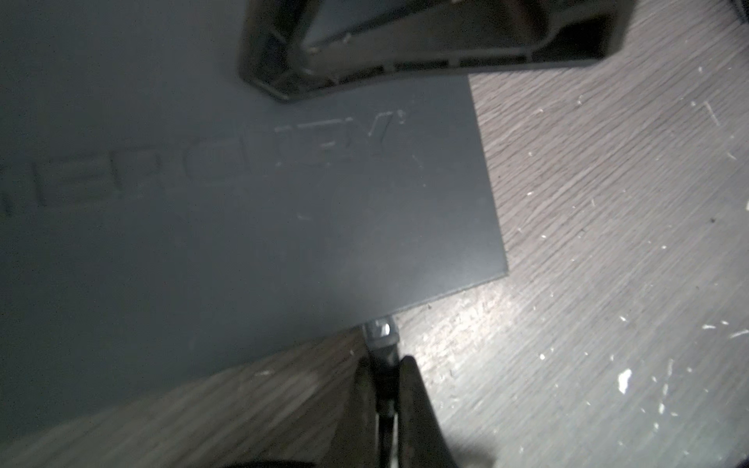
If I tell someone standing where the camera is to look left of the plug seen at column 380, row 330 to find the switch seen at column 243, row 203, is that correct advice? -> yes
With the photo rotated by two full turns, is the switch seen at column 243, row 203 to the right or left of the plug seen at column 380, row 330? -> left
